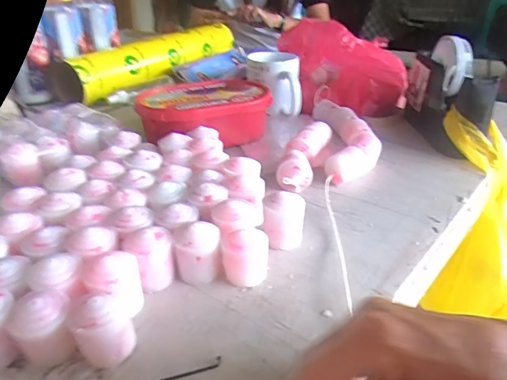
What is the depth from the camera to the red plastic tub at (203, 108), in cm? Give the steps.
Edge pixels: (134, 102), (272, 102)
Real size across the view ≈ 19.8 cm
Apparent size = 272 − 134 = 138 px
Focal length ≈ 430 px
Distance from the camera = focal length × real size ÷ apparent size = 430 × 19.8 ÷ 138 = 61.7 cm
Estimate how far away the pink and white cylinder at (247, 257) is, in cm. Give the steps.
Edge pixels: (244, 229), (244, 287)
Real size across the view ≈ 4.8 cm
Apparent size = 287 − 229 = 58 px
Distance from the camera = focal length × real size ÷ apparent size = 430 × 4.8 ÷ 58 = 35.6 cm
